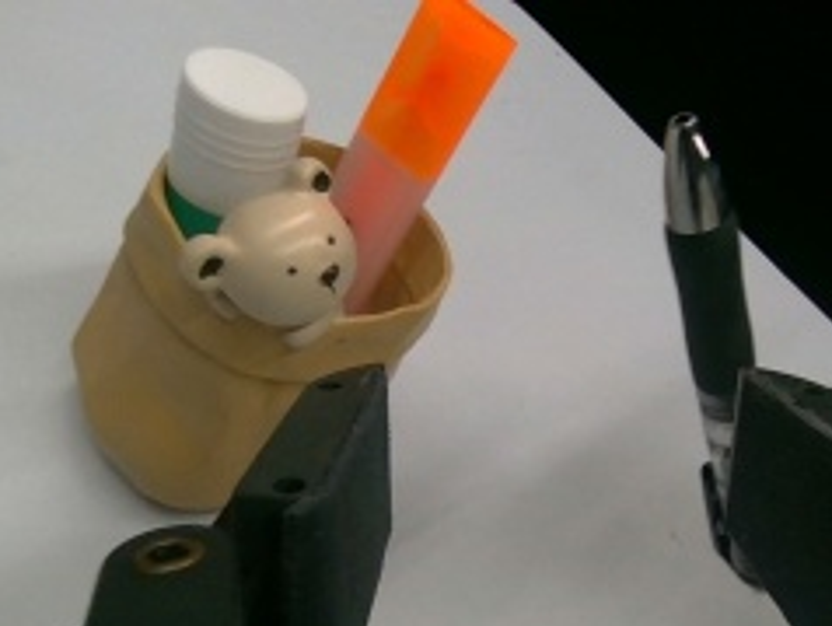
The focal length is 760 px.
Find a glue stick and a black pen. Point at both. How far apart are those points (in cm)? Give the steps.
Glue stick: at (228, 124), depth ≈ 15.1 cm
Black pen: at (707, 299), depth ≈ 12.6 cm
Difference in the image plane ≈ 9.7 cm
Depth difference = 15.1 − 12.6 = 2.5 cm
Total distance = √(difference in the image plane² + depth difference²) = √(9.7² + 2.5²) = 10.0 cm
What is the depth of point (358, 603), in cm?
8.8
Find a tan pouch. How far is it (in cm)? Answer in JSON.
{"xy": [228, 375], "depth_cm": 17.1}
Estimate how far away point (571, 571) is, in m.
0.267
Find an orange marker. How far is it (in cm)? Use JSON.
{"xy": [417, 120], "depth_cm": 18.6}
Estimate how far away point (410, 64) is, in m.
0.182
